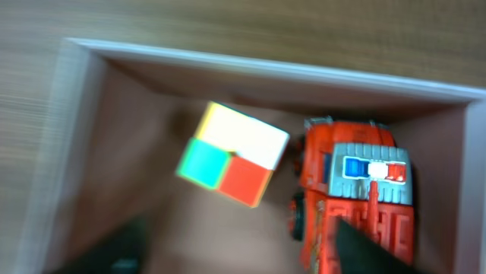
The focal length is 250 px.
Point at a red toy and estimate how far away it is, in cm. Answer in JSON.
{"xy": [353, 168], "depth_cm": 13.0}
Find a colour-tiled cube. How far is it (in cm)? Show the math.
Position in the image: (237, 144)
Edges: (216, 190), (249, 116)
Apparent size = √((249 − 216)² + (190 − 116)²) = 81 px
Physical size ≈ 4.9 cm
Depth = focal length × physical size ÷ apparent size = 250 × 4.9 ÷ 81 = 15.1 cm
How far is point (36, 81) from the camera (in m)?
0.226
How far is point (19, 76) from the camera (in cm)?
22.8
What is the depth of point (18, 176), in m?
0.218
